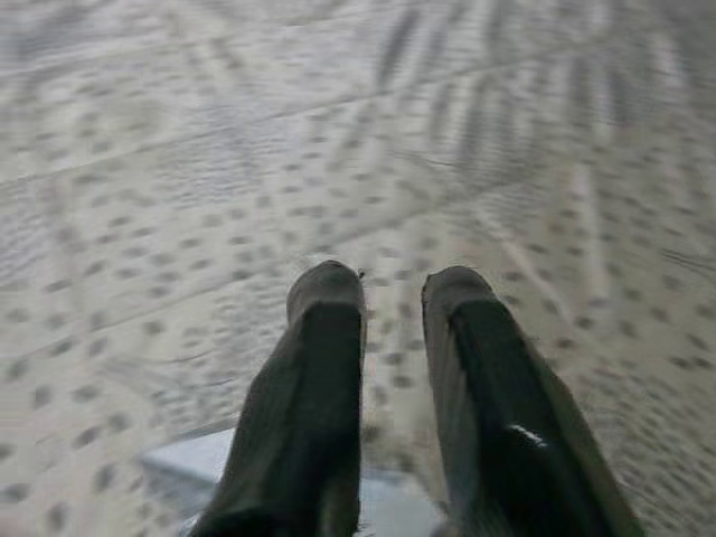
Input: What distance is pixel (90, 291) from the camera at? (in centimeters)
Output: 19.8 cm
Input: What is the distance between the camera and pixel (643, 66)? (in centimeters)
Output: 34.3 cm
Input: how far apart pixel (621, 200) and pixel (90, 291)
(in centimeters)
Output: 27.7 cm
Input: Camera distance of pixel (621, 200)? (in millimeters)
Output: 257 mm
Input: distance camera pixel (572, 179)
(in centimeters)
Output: 26.3 cm
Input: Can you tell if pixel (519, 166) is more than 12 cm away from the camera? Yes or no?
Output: yes
